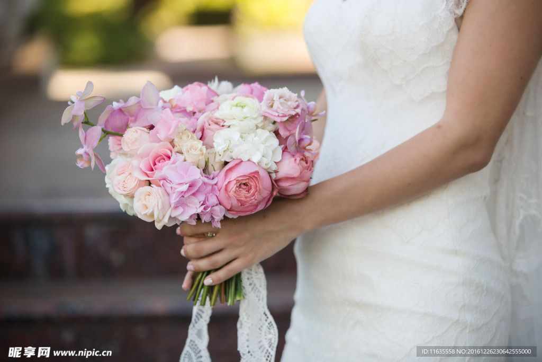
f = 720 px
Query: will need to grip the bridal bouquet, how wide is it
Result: about 29 cm
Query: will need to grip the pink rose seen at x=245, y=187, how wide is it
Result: about 7 cm
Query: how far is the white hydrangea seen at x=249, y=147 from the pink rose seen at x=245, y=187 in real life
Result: about 5 cm
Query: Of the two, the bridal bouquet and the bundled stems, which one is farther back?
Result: the bundled stems
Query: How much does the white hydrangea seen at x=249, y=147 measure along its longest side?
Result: about 8 cm
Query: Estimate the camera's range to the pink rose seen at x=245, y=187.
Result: about 84 cm
